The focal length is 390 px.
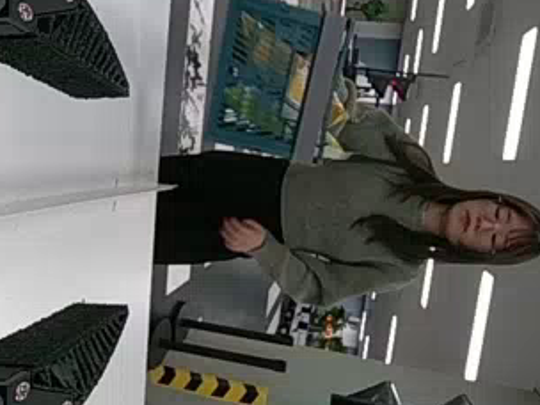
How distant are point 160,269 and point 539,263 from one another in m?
2.911

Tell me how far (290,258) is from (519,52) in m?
4.172

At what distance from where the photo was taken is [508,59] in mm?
4205

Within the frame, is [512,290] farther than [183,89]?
Yes

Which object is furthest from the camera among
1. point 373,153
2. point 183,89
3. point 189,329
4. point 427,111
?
point 427,111

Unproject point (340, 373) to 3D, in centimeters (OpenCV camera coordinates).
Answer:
(52.1, 127.6, 286.1)

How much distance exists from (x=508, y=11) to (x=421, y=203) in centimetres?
463.5

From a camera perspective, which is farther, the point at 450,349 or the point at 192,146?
the point at 450,349

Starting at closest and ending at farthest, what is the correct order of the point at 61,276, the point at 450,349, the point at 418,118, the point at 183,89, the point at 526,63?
the point at 61,276
the point at 183,89
the point at 526,63
the point at 450,349
the point at 418,118

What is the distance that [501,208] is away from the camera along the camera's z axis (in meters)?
0.954

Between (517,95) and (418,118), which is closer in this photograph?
(517,95)

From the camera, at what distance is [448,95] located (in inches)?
261.62

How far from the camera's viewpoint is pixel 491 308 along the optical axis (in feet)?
12.492

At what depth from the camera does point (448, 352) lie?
485.0 cm

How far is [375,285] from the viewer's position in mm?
1079

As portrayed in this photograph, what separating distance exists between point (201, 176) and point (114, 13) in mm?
599

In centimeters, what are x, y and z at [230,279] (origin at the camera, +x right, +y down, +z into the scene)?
(-44.7, 86.7, 432.7)

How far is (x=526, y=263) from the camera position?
3240mm

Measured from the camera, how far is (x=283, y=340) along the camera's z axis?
9.431 feet

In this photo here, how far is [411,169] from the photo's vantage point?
103.8 centimetres

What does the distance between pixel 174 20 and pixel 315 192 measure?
5.745 feet

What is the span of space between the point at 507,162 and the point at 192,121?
10.472 ft

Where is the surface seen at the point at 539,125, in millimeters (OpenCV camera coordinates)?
(2359, -679, 3355)
